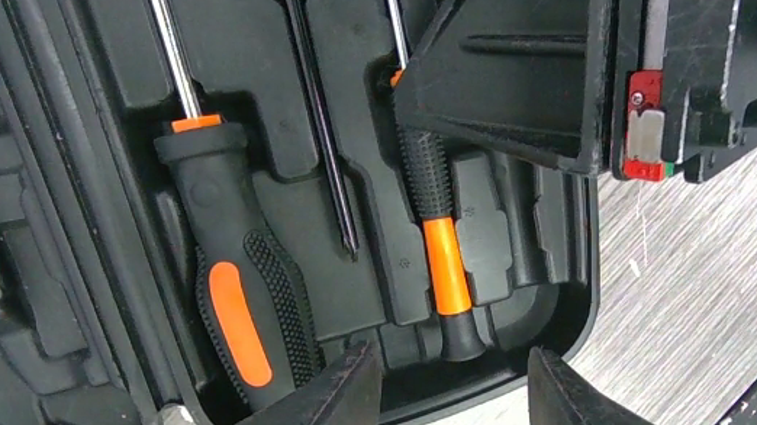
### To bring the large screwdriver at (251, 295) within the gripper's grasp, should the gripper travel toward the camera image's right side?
no

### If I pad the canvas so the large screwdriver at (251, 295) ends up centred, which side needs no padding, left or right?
right

